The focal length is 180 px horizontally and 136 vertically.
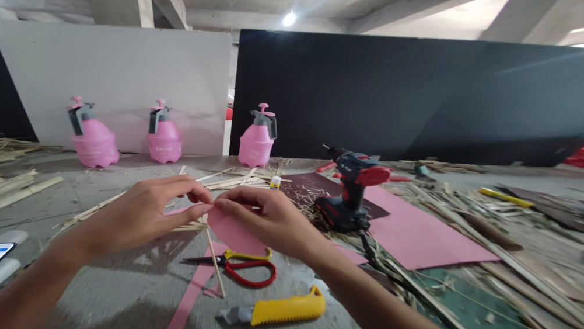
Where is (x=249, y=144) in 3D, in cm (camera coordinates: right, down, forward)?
(-15.0, -9.7, 66.1)

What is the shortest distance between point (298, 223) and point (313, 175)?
0.561m

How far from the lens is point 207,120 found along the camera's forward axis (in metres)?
0.661

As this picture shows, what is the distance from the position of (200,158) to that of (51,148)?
2.286 ft

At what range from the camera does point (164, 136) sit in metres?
0.545

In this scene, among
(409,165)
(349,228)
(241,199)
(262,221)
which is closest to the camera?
(262,221)

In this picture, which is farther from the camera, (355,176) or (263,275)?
(355,176)

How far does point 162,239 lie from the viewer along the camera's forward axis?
0.333 metres

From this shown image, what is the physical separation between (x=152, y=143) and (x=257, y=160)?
16.06 inches

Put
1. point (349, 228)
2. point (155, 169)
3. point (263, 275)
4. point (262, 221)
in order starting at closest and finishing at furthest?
point (262, 221), point (263, 275), point (349, 228), point (155, 169)

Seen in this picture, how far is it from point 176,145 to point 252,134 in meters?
0.295

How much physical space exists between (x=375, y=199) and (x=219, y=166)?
19.94 inches

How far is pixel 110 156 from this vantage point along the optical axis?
482 millimetres

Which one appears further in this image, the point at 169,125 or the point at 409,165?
the point at 409,165

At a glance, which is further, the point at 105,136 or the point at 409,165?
the point at 409,165

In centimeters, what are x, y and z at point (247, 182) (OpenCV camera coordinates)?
(-14.2, 8.3, 61.0)

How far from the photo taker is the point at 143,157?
2.040 feet

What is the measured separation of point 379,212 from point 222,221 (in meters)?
0.490

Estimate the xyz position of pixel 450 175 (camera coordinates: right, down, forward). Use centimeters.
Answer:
(59.5, 4.9, 102.3)

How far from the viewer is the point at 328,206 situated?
1.737ft

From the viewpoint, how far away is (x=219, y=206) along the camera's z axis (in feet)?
0.688

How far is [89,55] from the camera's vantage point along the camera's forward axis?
1.272 feet

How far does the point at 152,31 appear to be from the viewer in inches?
17.50
